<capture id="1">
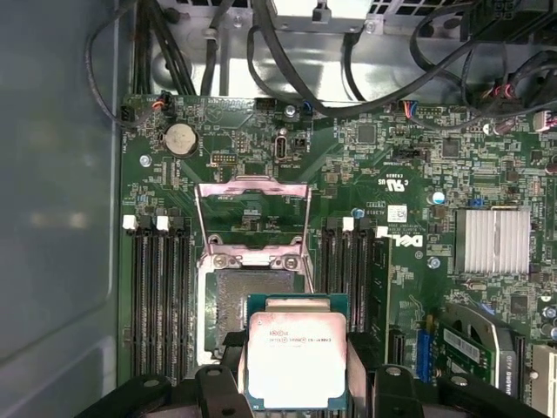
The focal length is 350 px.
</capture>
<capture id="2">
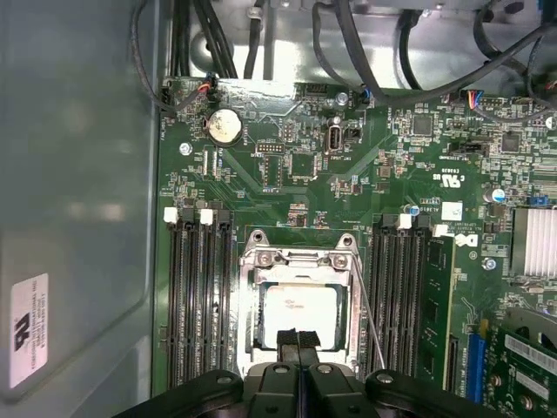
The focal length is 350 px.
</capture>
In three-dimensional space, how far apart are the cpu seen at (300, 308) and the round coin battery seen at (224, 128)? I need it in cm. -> 12.0
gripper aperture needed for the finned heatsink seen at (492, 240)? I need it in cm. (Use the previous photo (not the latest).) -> 4.7
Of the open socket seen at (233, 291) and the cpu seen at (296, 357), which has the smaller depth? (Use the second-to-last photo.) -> cpu
